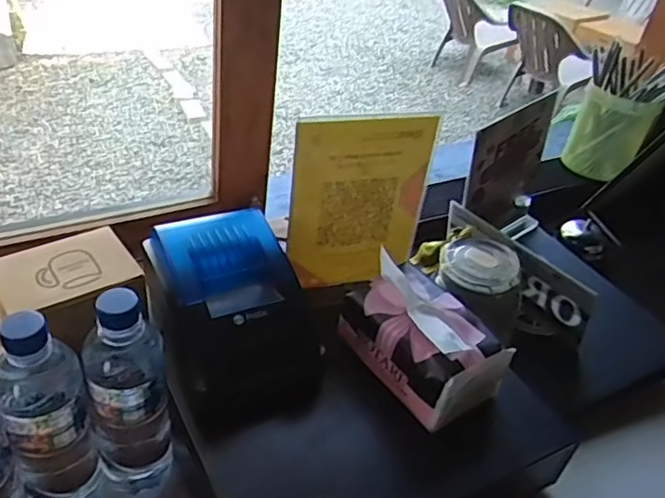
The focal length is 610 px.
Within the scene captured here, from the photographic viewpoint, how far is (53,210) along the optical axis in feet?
7.91

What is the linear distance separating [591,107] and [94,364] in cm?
81.3

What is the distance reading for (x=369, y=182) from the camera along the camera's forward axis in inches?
24.15

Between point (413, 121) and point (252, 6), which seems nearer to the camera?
point (413, 121)

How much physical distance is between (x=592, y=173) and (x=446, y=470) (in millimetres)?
642

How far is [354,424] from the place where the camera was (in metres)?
0.56

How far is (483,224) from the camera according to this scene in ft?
2.50

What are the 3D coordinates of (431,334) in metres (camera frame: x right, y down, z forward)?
(0.083, 0.072, 0.520)

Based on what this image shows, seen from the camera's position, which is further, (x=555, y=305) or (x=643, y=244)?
(x=643, y=244)

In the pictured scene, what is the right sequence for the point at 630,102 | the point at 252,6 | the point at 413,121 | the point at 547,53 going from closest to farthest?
1. the point at 413,121
2. the point at 252,6
3. the point at 630,102
4. the point at 547,53

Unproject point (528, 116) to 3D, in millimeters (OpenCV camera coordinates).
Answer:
(230, -156, 725)

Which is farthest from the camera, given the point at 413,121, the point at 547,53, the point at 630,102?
the point at 547,53

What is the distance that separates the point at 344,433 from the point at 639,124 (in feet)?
2.01

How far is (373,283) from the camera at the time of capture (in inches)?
23.06

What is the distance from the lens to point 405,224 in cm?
66.3

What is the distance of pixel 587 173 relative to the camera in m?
1.02

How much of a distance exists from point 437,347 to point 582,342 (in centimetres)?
30.2

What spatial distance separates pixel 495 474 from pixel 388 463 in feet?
0.35

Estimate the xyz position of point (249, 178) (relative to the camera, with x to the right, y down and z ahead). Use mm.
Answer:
(-108, -92, 788)

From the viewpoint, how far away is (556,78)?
8.935 ft

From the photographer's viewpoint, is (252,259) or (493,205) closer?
(252,259)

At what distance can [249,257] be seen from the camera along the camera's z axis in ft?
1.85

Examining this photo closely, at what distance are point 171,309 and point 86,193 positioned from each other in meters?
2.19
